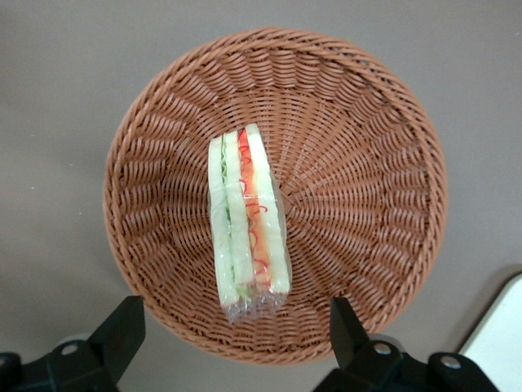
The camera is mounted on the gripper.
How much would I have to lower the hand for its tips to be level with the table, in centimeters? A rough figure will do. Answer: 17 centimetres
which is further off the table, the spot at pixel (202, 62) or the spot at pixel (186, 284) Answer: the spot at pixel (202, 62)
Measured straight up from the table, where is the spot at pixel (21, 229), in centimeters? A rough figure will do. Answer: 0 centimetres
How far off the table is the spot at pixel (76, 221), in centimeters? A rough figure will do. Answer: 0 centimetres
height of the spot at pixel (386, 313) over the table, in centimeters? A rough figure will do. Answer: 6 centimetres
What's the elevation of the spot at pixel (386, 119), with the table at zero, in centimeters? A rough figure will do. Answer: 4 centimetres
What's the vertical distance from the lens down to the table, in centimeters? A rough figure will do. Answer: 32 centimetres
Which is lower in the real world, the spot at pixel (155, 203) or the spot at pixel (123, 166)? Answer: the spot at pixel (155, 203)
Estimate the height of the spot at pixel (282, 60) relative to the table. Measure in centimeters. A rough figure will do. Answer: 4 centimetres
